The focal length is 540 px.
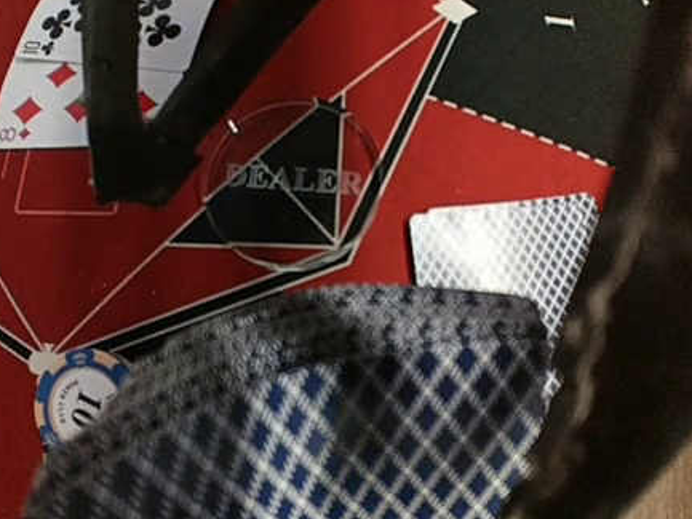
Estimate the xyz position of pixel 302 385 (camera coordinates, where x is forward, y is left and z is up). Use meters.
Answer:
(0.046, 0.004, -0.011)

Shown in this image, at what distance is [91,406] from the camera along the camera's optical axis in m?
0.15

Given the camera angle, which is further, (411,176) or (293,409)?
(411,176)

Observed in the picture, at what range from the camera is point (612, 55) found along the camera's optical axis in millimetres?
194

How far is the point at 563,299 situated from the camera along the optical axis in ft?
0.55

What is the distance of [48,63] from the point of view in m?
0.19

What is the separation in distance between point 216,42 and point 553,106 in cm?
13.6

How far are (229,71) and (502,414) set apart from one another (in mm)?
85

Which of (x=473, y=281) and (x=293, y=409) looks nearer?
(x=293, y=409)

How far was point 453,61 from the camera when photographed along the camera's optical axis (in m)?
0.19

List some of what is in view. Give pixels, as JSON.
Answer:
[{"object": "clear dealer disc", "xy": [286, 182]}]

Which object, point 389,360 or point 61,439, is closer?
point 389,360

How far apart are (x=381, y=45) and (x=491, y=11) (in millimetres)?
50

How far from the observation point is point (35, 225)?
7.07 inches

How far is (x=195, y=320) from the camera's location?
17.1 centimetres

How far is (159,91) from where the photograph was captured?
0.19 m

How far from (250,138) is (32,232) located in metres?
0.09

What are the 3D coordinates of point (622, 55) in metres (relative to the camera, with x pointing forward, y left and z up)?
(0.194, -0.115, 0.086)
